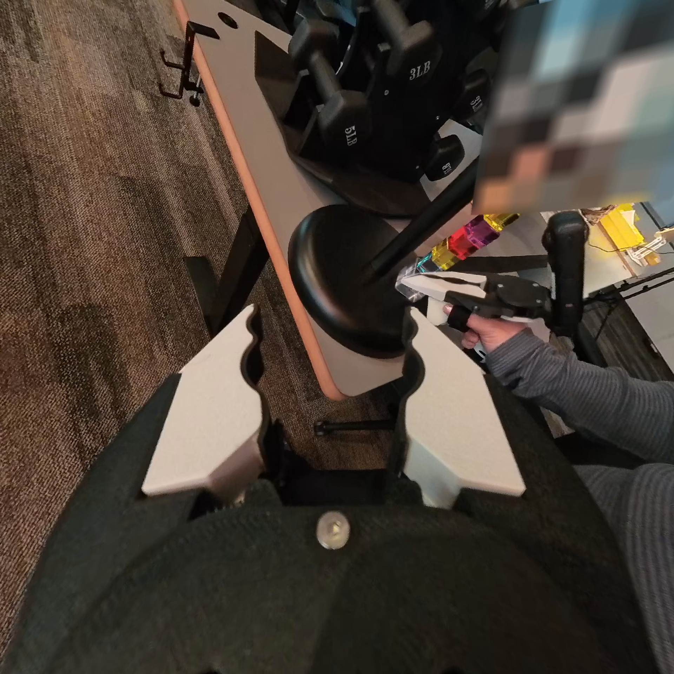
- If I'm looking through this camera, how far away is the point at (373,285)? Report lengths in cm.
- Approximately 38.5 centimetres.
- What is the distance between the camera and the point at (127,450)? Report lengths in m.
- Approximately 0.067 metres.
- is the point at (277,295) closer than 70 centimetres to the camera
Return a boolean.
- False
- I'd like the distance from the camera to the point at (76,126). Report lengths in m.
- Approximately 1.015 metres.
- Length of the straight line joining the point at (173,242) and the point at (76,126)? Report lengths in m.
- Approximately 0.534 metres.
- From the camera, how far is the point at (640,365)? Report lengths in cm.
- Approximately 352.8 centimetres.
